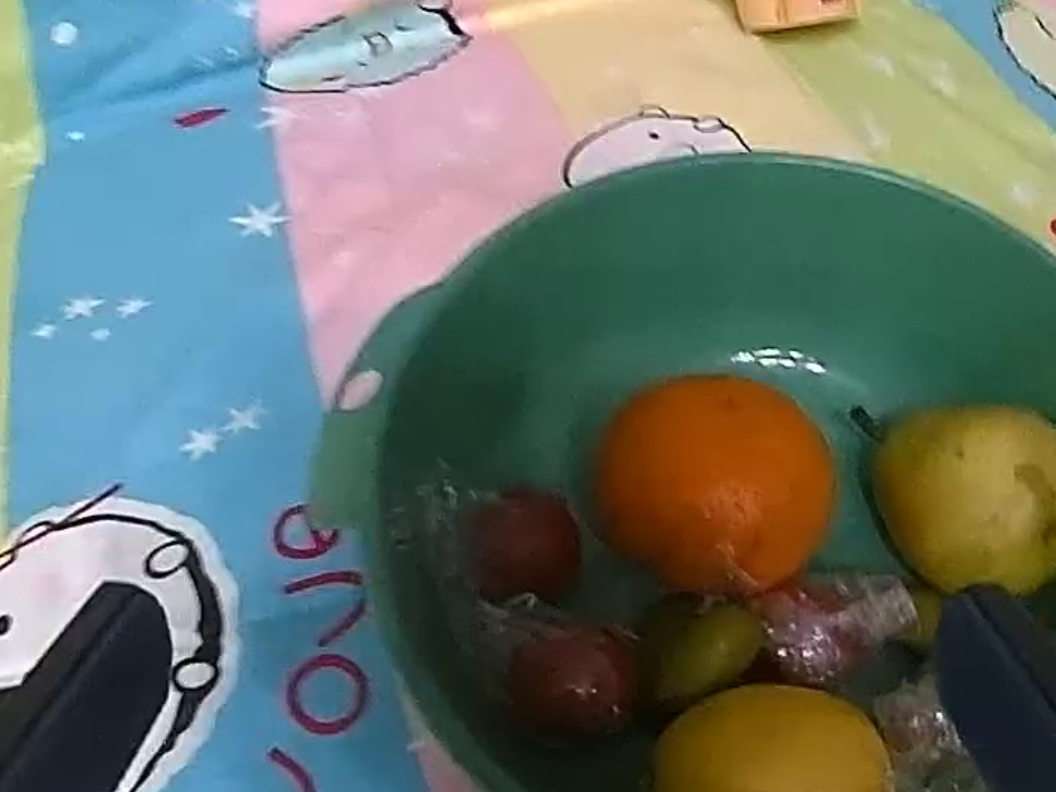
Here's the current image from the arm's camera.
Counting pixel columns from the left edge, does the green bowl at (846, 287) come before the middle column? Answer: No.
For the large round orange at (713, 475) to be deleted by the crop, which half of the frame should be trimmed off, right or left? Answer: Right.
